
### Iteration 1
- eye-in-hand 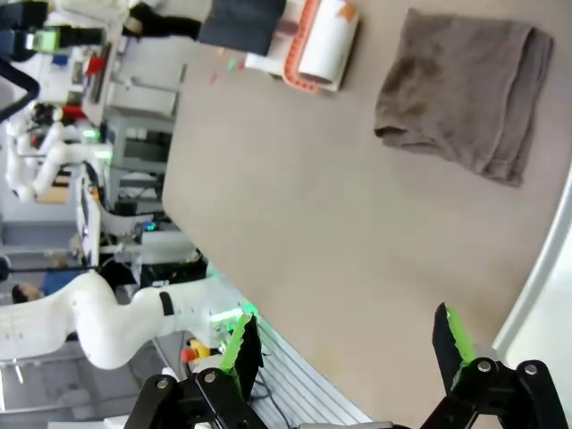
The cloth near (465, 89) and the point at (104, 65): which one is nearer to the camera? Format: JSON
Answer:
{"estimate": "cloth near (465, 89)"}

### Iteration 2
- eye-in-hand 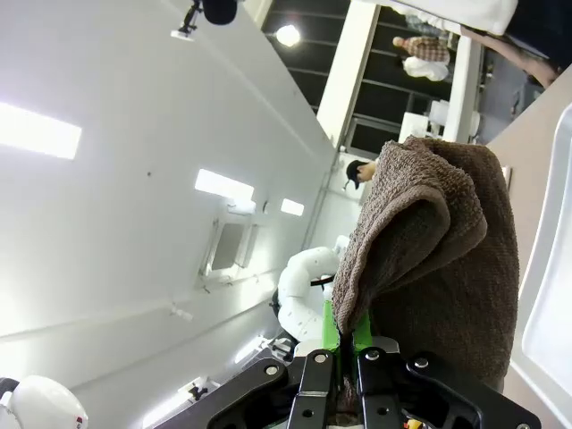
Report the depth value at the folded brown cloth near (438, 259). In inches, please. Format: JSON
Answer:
{"estimate_in": 4.4}
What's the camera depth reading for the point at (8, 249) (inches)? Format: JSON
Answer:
{"estimate_in": 48.4}
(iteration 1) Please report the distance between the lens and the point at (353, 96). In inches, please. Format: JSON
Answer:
{"estimate_in": 14.1}
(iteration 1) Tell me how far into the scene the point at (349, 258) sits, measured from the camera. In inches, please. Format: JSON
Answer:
{"estimate_in": 14.4}
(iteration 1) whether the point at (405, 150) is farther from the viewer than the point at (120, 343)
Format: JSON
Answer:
{"estimate": false}
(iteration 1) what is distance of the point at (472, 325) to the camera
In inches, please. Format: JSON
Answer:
{"estimate_in": 10.1}
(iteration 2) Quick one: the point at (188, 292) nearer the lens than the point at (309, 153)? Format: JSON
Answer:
{"estimate": true}
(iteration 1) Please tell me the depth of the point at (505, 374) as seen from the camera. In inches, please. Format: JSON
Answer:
{"estimate_in": 3.2}
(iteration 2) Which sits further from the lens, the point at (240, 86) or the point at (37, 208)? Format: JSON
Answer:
{"estimate": "point at (240, 86)"}
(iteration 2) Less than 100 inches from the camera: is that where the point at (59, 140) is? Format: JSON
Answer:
{"estimate": true}
